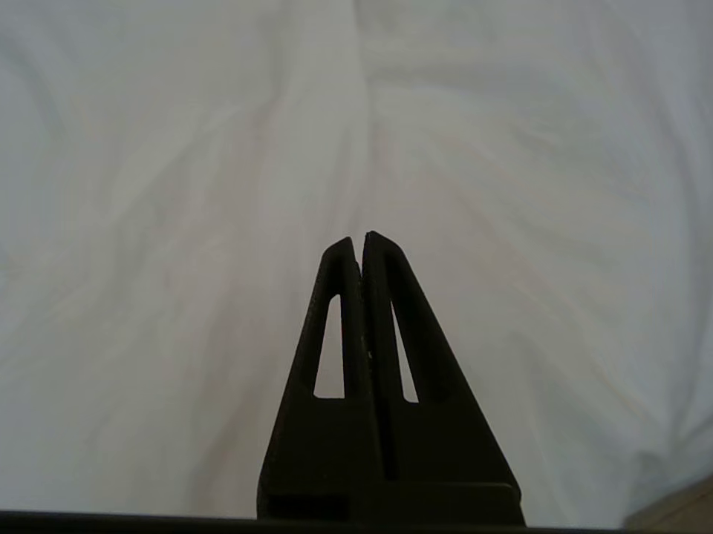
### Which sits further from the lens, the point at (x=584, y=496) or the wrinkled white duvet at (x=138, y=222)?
wrinkled white duvet at (x=138, y=222)

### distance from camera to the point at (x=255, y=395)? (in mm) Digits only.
227

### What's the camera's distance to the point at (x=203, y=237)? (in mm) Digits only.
272

